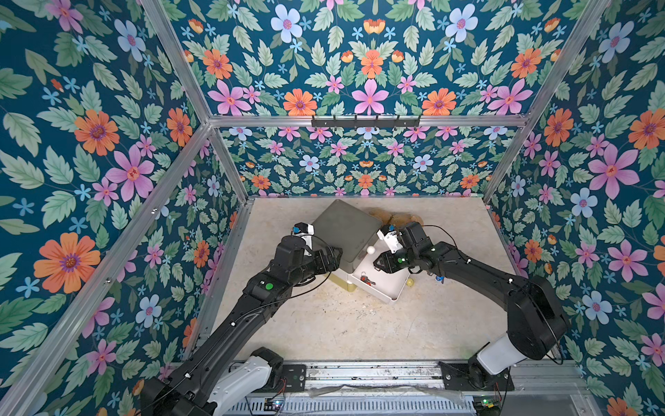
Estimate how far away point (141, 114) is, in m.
0.685
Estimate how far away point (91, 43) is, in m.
0.554
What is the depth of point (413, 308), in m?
0.890
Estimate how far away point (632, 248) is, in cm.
62.6
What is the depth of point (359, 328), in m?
0.849
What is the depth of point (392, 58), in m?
0.801
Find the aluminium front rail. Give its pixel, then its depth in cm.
(341, 387), 74.0 cm
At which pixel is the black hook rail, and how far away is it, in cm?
(335, 122), 94.0 cm
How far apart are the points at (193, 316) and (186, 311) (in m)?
0.050
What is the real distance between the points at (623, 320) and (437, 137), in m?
0.784
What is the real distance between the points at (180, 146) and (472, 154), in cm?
111.6
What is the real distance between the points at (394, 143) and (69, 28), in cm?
92.4
